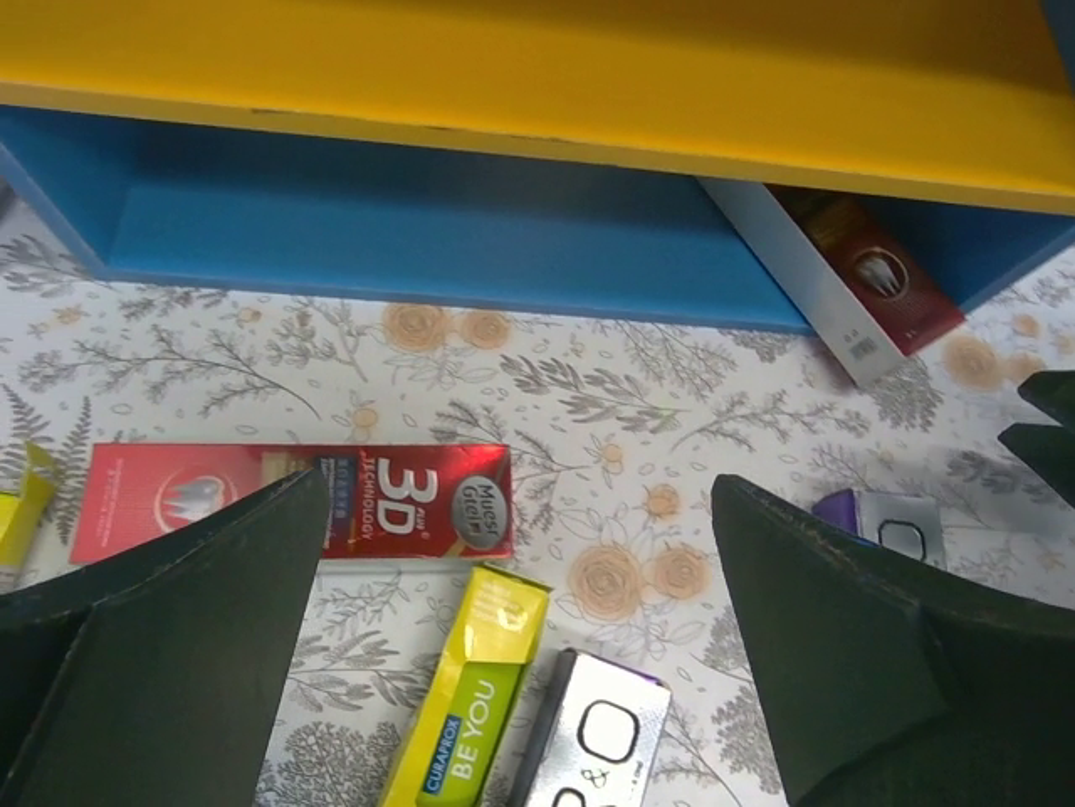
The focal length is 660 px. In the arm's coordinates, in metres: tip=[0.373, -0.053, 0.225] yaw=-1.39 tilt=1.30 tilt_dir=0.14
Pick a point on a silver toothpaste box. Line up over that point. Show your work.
Silver toothpaste box: at (598, 723)
Where the gripper would land: (465, 597)
Gap right in the image: about 0.060 m
Gap up in the image: about -0.053 m
Image right, in the arm's axes = (cos(yaw), sin(yaw)) = (cos(-1.39), sin(-1.39)) = (0.180, -0.984)
Image up, in the arm's axes = (-sin(yaw), cos(yaw)) = (0.984, 0.180)
Move = gap right * image right + gap up * image up = 0.060 * (0.180, -0.984) + (-0.053) * (0.984, 0.180) = (-0.041, -0.069) m
New position = tip + move = (0.373, -0.053) + (-0.041, -0.069) = (0.332, -0.122) m
Distance to move = sqrt((-0.041)^2 + (-0.069)^2) = 0.080 m
Lined up already (within 0.02 m)? 0.080 >= 0.02, so no
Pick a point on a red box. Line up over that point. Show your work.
Red box: at (405, 500)
Where the gripper would land: (465, 597)
Gap right in the image: about -0.031 m
Gap up in the image: about 0.043 m
Image right, in the arm's axes = (cos(yaw), sin(yaw)) = (cos(-1.39), sin(-1.39)) = (0.180, -0.984)
Image up, in the arm's axes = (-sin(yaw), cos(yaw)) = (0.984, 0.180)
Move = gap right * image right + gap up * image up = -0.031 * (0.180, -0.984) + 0.043 * (0.984, 0.180) = (0.037, 0.038) m
New position = tip + move = (0.373, -0.053) + (0.037, 0.038) = (0.410, -0.015) m
Distance to move = sqrt(0.037^2 + 0.038^2) = 0.053 m
Lined up already (within 0.02 m)? 0.053 >= 0.02, so no
